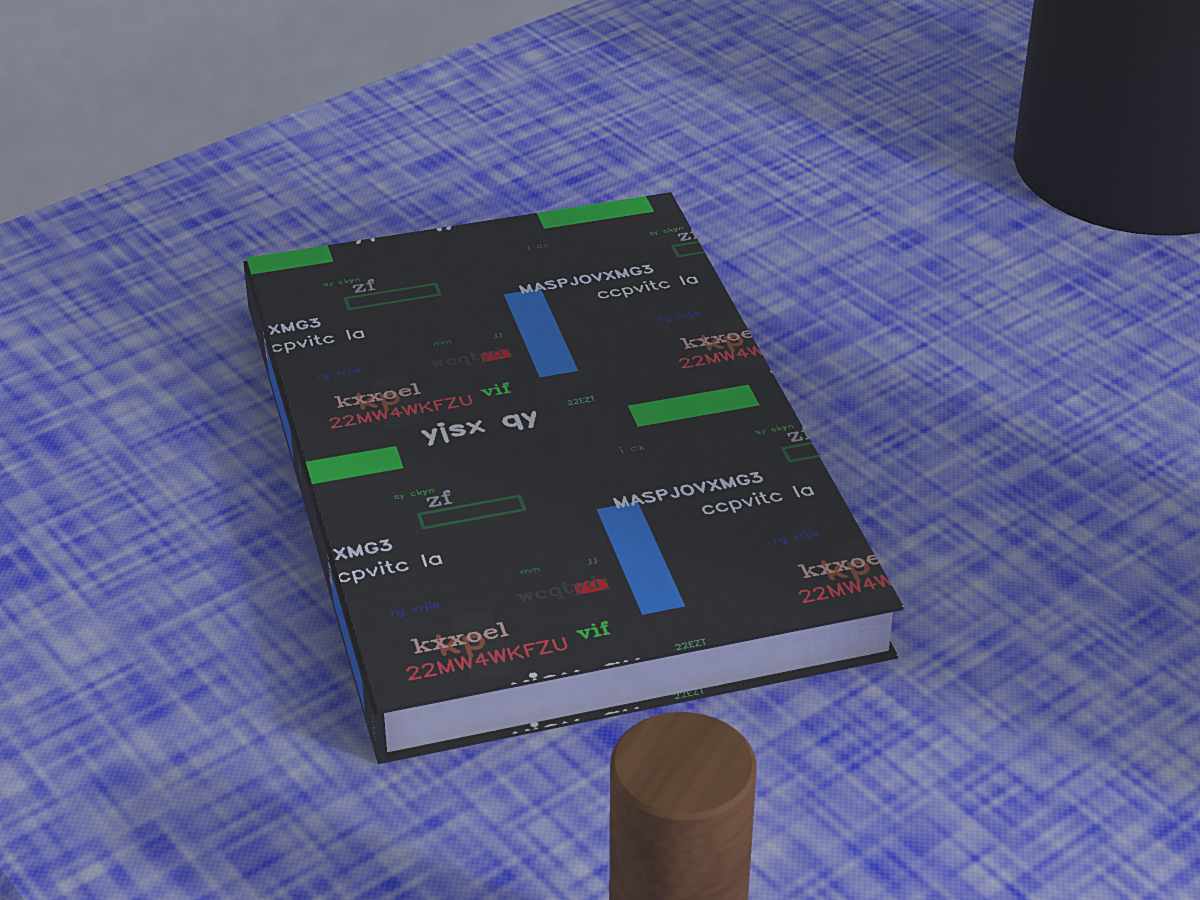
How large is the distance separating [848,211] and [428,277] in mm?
129

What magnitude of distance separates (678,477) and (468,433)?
0.172ft

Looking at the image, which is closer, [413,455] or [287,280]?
[413,455]

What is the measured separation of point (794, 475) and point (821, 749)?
0.07 metres

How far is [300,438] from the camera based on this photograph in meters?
0.55

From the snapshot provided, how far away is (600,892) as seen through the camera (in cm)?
46.4

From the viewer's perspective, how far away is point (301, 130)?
27.14 inches

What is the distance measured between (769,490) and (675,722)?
139 millimetres

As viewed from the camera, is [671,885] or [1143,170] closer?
[671,885]

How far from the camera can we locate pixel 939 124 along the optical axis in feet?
2.27

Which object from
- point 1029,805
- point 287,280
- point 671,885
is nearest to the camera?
point 671,885

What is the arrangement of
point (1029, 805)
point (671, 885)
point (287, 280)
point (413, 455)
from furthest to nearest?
1. point (287, 280)
2. point (413, 455)
3. point (1029, 805)
4. point (671, 885)

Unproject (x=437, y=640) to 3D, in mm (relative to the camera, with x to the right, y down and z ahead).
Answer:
(-35, 41, 498)

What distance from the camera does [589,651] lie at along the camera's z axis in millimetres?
495

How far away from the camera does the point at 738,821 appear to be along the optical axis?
1.296ft

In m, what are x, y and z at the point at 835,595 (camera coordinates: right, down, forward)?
(0.052, 0.032, 0.509)

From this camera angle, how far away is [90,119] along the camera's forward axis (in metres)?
1.94

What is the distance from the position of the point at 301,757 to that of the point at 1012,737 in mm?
153

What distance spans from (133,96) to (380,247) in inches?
55.99

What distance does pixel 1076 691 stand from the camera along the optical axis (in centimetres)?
50.9

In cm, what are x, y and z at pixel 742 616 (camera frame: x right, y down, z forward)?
(3.1, 3.6, 50.4)

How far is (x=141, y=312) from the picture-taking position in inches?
24.32

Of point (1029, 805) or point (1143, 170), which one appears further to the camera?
point (1143, 170)
